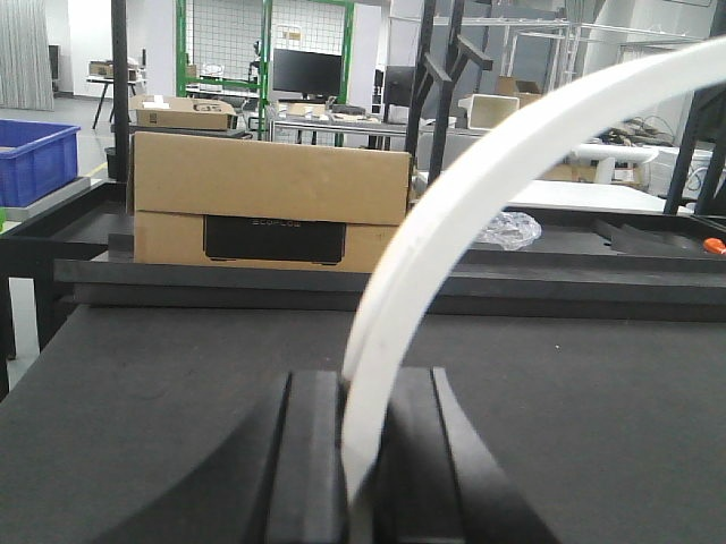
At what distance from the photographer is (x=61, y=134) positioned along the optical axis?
1584 millimetres

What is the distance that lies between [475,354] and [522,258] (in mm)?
406

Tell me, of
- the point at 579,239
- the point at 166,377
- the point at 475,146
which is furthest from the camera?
the point at 579,239

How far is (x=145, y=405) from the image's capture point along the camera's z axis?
69.4 centimetres

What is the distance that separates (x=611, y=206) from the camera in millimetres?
2323

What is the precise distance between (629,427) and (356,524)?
2.568 ft

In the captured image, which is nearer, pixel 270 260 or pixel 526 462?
pixel 526 462

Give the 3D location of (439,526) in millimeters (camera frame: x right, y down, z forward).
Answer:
(11, 34, 68)

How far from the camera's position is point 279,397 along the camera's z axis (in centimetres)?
9.2

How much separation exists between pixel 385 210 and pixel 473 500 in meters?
0.903

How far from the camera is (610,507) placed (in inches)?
23.70

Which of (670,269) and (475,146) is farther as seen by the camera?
(670,269)

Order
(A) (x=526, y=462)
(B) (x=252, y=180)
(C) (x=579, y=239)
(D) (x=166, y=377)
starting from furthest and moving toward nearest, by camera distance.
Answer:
1. (C) (x=579, y=239)
2. (B) (x=252, y=180)
3. (D) (x=166, y=377)
4. (A) (x=526, y=462)

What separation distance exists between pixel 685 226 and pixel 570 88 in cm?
224.4

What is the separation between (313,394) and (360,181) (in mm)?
867

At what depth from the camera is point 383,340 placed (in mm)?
85

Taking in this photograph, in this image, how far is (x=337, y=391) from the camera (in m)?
0.094

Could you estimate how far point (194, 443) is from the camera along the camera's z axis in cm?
63.5

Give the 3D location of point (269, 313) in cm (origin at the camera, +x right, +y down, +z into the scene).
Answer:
(-13.7, 11.3, 95.4)

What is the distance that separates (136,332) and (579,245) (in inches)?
55.44

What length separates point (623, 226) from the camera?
2.001m

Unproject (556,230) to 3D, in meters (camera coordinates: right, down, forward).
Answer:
(0.715, -0.058, 1.952)

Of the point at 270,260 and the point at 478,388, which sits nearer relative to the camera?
the point at 478,388
